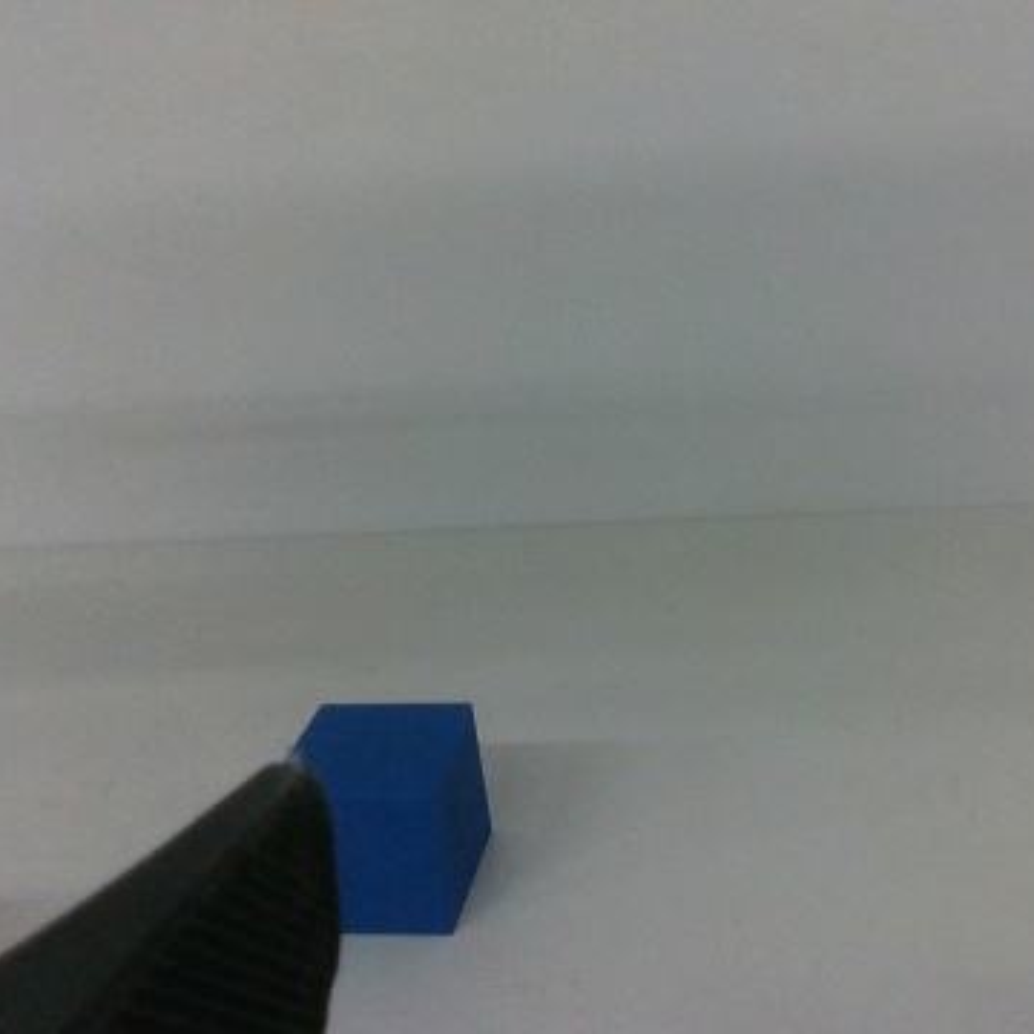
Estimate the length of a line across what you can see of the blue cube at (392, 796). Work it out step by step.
True size ≈ 7.0 cm
Endpoints: (390, 703), (395, 936)
Size in pixels = √((395 − 390)² + (936 − 703)²) = 233 px
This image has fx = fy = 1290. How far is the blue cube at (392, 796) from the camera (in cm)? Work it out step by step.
Distance = focal length × true size ÷ size in pixels = 1290 × 7.0 ÷ 233 = 38.8 cm
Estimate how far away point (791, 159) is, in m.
0.58
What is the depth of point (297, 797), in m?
0.11
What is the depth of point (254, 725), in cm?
51.0
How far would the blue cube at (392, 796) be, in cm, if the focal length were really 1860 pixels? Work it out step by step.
Distance = focal length × true size ÷ size in pixels = 1860 × 7.0 ÷ 233 = 55.9 cm
